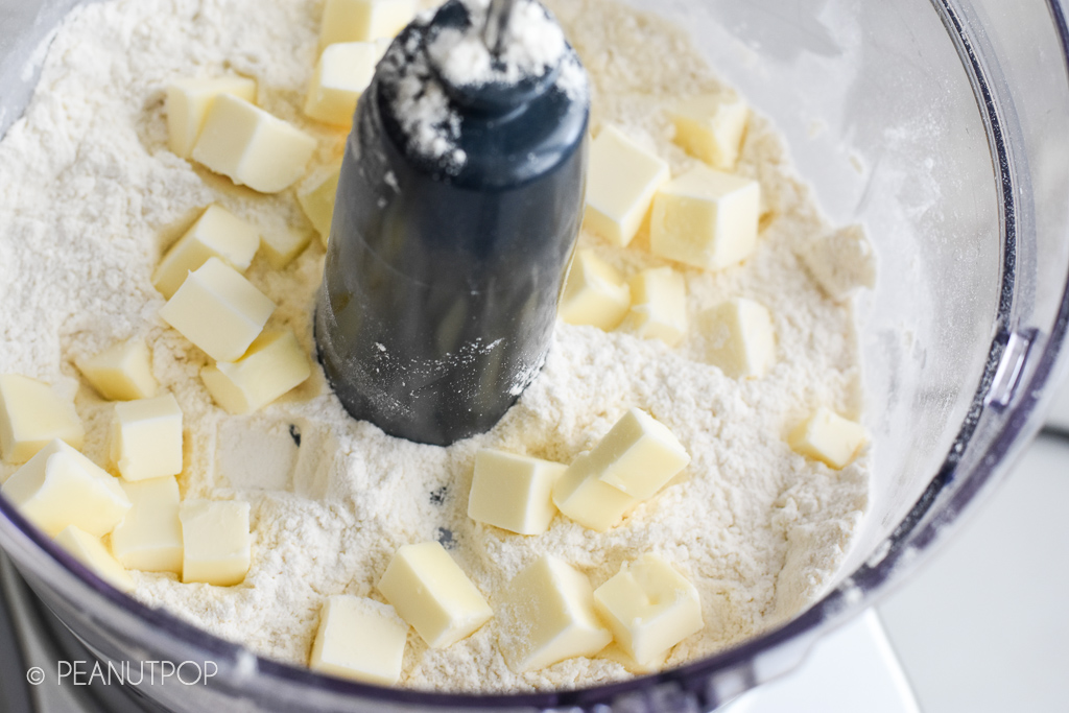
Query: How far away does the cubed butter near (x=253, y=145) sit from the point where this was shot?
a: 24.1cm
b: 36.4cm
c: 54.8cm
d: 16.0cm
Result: a
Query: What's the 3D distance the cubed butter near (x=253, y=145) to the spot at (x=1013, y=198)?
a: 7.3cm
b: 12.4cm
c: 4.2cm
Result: b
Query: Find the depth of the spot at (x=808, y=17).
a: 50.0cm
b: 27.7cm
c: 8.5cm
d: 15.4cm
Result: b
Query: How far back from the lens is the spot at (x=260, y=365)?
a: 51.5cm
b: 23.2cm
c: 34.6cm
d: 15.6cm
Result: b
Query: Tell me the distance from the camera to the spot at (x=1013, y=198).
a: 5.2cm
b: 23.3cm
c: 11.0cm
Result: b
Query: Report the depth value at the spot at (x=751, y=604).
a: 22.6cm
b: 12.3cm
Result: a
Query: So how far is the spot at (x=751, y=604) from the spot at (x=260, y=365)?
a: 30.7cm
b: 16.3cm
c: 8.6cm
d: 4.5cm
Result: c
